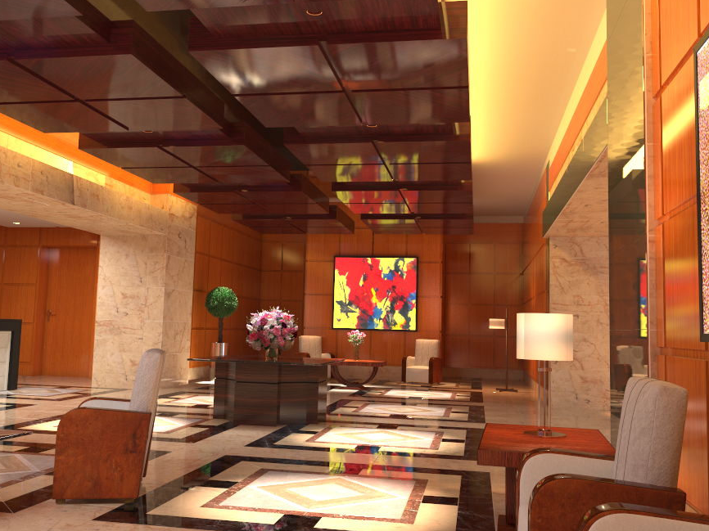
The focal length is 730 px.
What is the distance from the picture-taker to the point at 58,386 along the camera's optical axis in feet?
41.3

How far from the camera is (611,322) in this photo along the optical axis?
5816 millimetres

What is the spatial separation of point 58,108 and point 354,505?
5.01m

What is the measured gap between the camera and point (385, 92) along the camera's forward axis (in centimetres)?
653

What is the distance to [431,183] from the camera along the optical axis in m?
11.0

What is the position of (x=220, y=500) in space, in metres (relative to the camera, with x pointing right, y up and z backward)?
(-0.88, -1.54, -4.77)

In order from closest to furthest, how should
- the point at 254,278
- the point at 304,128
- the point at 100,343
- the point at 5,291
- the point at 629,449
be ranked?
the point at 629,449 < the point at 304,128 < the point at 100,343 < the point at 5,291 < the point at 254,278

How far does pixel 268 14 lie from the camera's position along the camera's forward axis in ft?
17.0

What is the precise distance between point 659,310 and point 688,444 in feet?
3.03

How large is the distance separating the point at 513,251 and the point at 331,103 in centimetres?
1265

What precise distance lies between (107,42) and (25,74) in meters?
1.02

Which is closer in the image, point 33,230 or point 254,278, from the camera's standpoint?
point 33,230

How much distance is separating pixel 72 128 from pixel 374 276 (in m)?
9.85

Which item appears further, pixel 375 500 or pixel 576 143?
pixel 576 143

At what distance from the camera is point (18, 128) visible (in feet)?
30.3

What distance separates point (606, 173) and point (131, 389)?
8.72 meters

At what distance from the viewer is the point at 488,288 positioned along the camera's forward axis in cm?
1876

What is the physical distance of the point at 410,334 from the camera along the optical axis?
16798 millimetres

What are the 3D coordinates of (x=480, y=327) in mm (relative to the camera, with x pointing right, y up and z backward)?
(3234, -1590, -18687)

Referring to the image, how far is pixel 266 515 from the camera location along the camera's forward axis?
14.5 ft

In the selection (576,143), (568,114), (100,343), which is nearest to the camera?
(576,143)

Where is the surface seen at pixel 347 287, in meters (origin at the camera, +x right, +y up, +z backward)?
(-0.17, -0.52, -17.07)
